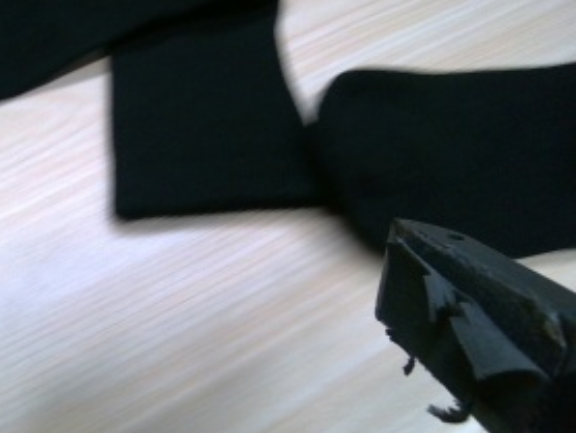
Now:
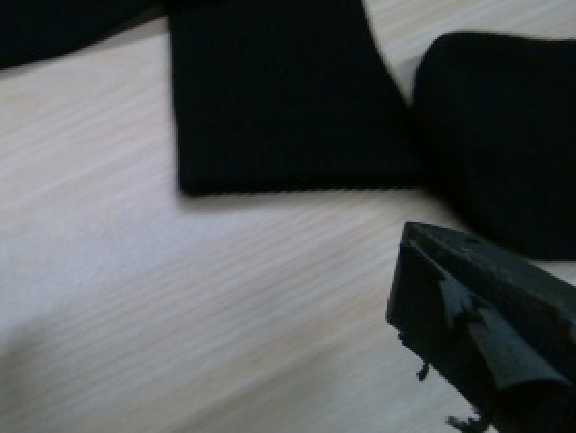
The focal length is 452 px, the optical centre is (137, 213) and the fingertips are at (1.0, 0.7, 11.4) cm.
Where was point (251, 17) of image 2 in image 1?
[182, 57]
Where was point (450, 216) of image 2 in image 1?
[348, 232]
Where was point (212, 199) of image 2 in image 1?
[143, 223]
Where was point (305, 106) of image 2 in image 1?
[224, 138]
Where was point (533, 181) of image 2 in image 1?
[416, 199]
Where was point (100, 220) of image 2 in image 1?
[44, 245]
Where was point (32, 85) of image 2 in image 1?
out of view
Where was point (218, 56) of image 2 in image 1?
[152, 94]
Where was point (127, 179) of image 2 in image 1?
[69, 207]
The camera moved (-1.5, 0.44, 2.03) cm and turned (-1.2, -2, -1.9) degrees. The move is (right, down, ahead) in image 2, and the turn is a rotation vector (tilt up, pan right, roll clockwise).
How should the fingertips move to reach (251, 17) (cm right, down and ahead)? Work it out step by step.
In image 1: (182, 57)
Lens distortion: small
Without the rotation = (182, 57) rotated by (1.2, 2, 1.9) degrees = (204, 47)
Parallax in x = 204 - 251 = -47 px
Pixels from centre = 204 - 137 = 67 px
Depth = (focal length * move right - pixels from centre * move ahead) / parallax = (452 * (-1.5) - 67 * 2.03) / (-47) = (-678 - 136.01) / (-47) = -814.01 / (-47) = 17.3 cm
Right of the camera = (x - centre x) * depth / focal length = (251 - 137) * 17.3 / 452 = 4.4 cm
Down from the camera = (y - centre y) * depth / focal length = (17 - 213) * 17.3 / 452 = -7.5 cm
From the fingertips = (right, down, depth) - fingertips = (4.4, -7.5, 17.3) - (1.0, 0.7, 11.4) = (3.4, -8.2, 5.9) cm
Is that point where the fingertips would close? no
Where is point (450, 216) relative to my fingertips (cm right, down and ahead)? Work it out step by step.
In image 1: (348, 232)
Lens distortion: small
Without the rotation = (348, 232) rotated by (1.2, 2, 1.9) degrees = (367, 230)
Parallax in x = 367 - 450 = -83 px
Pixels from centre = 367 - 137 = 230 px
Depth = (focal length * move right - pixels from centre * move ahead) / parallax = (452 * (-1.5) - 230 * 2.03) / (-83) = (-678 - 466.9) / (-83) = -1144.9 / (-83) = 13.8 cm
Right of the camera = (x - centre x) * depth / focal length = (450 - 137) * 13.8 / 452 = 9.6 cm
Down from the camera = (y - centre y) * depth / focal length = (216 - 213) * 13.8 / 452 = 0.1 cm
From the fingertips = (right, down, depth) - fingertips = (9.6, 0.1, 13.8) - (1.0, 0.7, 11.4) = (8.6, -0.6, 2.4) cm
Is that point where the fingertips would close? no
